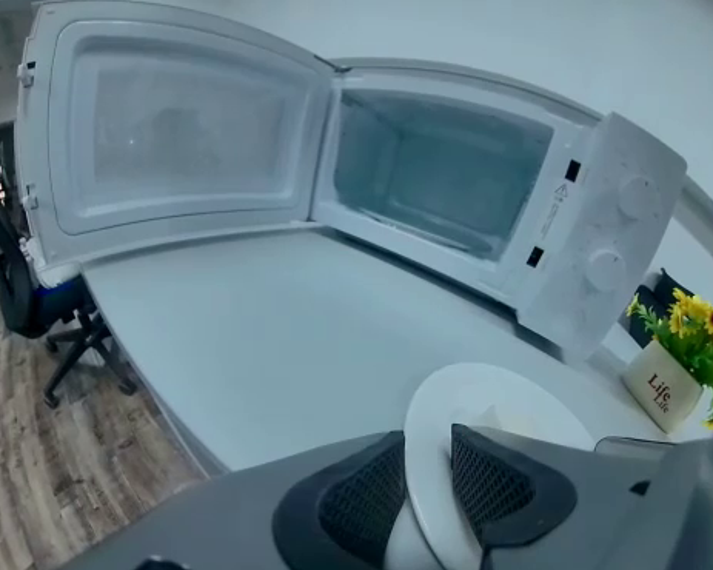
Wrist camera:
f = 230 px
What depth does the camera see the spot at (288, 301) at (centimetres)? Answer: ~19.3 cm
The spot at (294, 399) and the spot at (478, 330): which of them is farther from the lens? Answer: the spot at (478, 330)
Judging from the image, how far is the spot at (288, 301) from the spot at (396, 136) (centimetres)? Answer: ~49.3 cm
